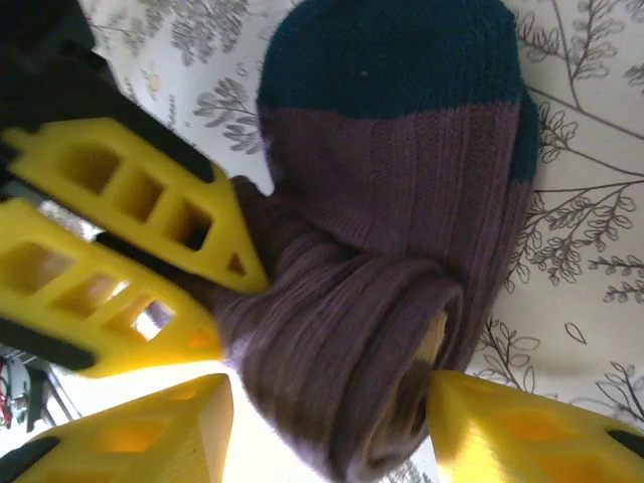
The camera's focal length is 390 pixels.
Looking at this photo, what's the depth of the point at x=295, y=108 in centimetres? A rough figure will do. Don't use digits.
Twelve centimetres

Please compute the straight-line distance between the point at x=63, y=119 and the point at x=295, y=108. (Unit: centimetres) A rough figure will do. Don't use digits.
Six centimetres

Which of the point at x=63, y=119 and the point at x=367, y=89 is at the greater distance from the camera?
The point at x=367, y=89

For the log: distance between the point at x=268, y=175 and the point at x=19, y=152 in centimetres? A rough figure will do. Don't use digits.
Eight centimetres

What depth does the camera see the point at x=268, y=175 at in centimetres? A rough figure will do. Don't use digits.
Fifteen centimetres

